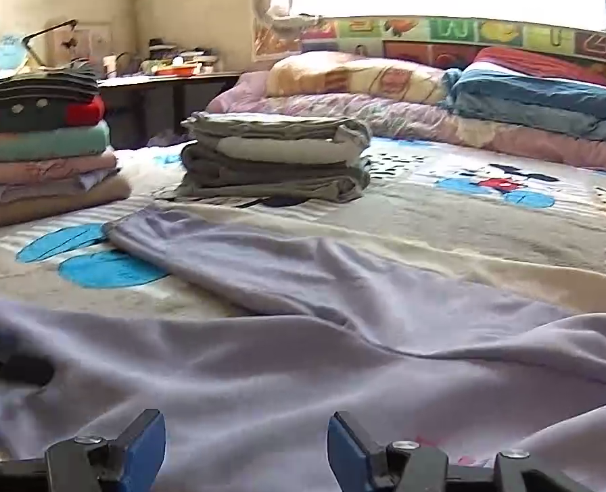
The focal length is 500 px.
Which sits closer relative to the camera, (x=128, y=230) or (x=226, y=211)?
(x=128, y=230)

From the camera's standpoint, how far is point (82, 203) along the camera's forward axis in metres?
0.621

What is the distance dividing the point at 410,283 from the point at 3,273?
1.126ft

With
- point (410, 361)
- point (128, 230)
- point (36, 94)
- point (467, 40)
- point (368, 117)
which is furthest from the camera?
point (467, 40)

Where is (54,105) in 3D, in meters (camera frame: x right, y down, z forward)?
(-0.315, -0.191, 0.581)

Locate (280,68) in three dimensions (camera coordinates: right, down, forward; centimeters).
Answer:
(-6.4, -58.9, 159.8)

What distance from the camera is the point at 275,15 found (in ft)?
5.822

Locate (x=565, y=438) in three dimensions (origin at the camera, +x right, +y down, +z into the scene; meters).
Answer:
(0.114, 0.077, 0.182)

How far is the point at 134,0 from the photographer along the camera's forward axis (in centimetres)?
227.1

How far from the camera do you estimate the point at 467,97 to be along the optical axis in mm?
1260

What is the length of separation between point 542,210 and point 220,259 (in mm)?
435

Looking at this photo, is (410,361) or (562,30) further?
(562,30)

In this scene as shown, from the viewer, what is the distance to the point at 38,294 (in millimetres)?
345

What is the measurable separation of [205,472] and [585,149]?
1232 millimetres

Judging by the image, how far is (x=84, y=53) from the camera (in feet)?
6.632

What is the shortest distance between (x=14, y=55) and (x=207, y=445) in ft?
6.549

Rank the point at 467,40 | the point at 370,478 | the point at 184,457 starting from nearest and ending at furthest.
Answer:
1. the point at 370,478
2. the point at 184,457
3. the point at 467,40

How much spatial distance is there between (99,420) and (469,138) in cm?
120.3

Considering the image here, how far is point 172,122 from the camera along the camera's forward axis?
2.293m

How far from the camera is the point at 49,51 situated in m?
1.856

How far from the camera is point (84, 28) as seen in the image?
202.9 cm

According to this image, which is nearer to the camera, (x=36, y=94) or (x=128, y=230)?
(x=128, y=230)

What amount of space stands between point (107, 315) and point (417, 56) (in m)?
1.673
